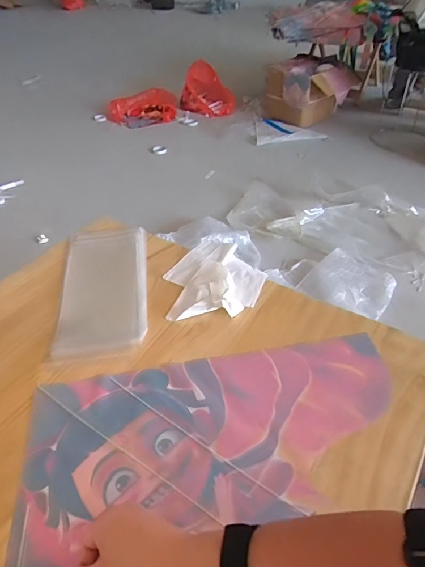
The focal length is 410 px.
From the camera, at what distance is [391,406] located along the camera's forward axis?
55.5 centimetres

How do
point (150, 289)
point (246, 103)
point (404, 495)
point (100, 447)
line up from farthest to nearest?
point (246, 103) > point (150, 289) > point (100, 447) > point (404, 495)

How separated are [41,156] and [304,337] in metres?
2.25

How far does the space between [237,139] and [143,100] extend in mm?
771

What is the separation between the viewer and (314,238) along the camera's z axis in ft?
5.28

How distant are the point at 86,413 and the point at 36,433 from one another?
0.225ft

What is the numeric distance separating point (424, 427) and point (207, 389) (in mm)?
295

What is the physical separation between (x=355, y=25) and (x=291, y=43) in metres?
0.36

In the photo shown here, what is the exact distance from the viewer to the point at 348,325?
683 mm

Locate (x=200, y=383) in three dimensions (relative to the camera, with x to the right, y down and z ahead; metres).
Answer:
(-0.017, 0.148, 0.608)

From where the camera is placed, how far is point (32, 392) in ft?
1.97

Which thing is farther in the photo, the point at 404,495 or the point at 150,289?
the point at 150,289

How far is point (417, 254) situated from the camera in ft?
4.81

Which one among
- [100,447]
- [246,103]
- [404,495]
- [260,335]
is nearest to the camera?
[404,495]

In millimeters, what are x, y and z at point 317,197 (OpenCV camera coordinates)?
(441, -364, 1719)

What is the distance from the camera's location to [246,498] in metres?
0.49

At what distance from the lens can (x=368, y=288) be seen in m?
1.36

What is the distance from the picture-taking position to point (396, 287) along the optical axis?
141.1cm

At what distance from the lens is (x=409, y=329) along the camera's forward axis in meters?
1.48

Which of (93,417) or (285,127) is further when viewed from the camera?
(285,127)

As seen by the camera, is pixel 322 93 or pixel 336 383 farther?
pixel 322 93

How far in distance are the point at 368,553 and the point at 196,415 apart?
1.090ft

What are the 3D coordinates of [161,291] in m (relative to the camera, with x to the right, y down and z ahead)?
(-0.094, 0.014, 0.751)
